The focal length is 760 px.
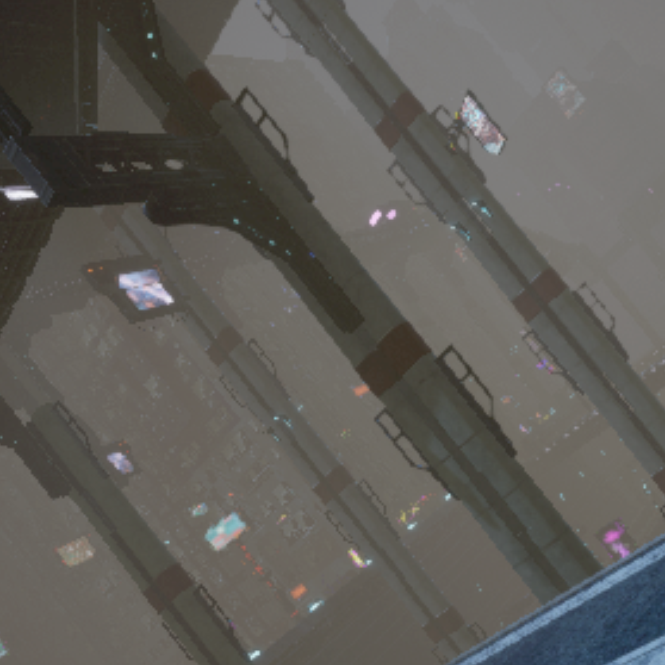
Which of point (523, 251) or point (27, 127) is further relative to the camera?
point (523, 251)

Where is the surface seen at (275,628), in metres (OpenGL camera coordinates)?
(-5.22, -29.46, -75.67)

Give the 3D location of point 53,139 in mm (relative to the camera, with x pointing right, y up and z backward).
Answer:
(-5707, 4010, -18920)

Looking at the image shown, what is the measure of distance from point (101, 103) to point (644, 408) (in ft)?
106

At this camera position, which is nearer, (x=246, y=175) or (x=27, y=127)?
(x=27, y=127)

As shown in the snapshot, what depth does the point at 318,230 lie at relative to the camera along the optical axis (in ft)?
71.9

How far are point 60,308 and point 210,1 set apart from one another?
2434cm

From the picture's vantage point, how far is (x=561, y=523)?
19387 millimetres

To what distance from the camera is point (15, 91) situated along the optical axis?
23.4 m

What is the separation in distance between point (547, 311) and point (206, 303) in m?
18.7

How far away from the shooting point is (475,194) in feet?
99.8

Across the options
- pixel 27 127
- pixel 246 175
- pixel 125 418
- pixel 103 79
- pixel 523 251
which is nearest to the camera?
pixel 27 127

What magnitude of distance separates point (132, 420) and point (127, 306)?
43.7 meters

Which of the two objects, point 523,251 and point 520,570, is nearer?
point 520,570

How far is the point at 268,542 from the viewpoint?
2953 inches

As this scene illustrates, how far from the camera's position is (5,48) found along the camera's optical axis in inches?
899

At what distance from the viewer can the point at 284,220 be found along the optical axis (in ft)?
72.9

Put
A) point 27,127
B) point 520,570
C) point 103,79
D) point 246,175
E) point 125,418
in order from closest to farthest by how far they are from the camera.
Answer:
point 27,127 < point 520,570 < point 246,175 < point 103,79 < point 125,418

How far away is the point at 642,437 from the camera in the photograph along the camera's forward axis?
27958mm

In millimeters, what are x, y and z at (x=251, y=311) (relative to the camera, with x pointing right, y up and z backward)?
(-6975, 1602, -78135)

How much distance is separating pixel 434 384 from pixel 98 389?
218 ft

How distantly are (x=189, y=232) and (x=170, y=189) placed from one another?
42.3 metres

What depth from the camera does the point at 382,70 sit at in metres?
31.8
